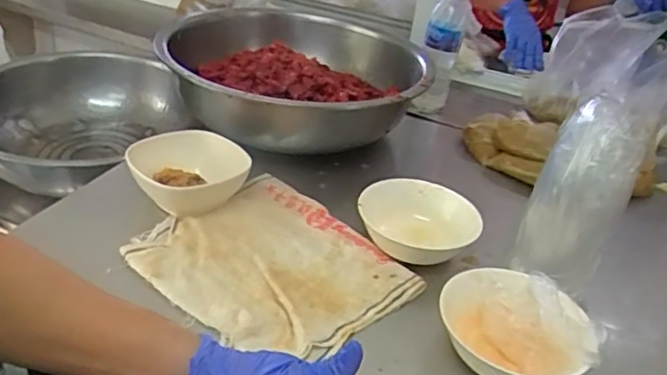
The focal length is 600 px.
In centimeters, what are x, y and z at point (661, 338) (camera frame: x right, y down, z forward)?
(34.2, 15.7, 63.0)

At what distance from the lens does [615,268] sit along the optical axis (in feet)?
2.288

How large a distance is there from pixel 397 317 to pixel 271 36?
606mm

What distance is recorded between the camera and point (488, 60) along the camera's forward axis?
1219 millimetres

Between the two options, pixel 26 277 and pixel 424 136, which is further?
pixel 424 136

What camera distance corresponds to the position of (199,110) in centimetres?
82.0

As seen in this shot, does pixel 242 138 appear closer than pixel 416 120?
Yes

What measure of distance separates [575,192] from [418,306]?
19.4cm

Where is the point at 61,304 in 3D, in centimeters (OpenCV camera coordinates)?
(-17.8, 7.7, 38.9)

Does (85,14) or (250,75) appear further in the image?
(85,14)

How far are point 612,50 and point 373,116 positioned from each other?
0.521 m

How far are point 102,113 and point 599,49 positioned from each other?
940mm

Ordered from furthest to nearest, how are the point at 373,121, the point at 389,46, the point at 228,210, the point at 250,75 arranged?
the point at 389,46
the point at 250,75
the point at 373,121
the point at 228,210

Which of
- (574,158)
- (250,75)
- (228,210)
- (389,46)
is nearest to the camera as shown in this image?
(574,158)

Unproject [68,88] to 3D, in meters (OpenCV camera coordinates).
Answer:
(-0.498, -0.187, 1.118)

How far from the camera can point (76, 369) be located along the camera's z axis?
39.4cm

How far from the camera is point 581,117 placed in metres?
0.574

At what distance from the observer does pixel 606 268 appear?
2.258 feet

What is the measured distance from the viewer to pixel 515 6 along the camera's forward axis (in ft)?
4.217

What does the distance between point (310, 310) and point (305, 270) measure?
0.060 m

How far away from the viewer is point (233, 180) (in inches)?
28.30

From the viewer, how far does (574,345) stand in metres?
0.511

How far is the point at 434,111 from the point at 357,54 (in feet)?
0.556
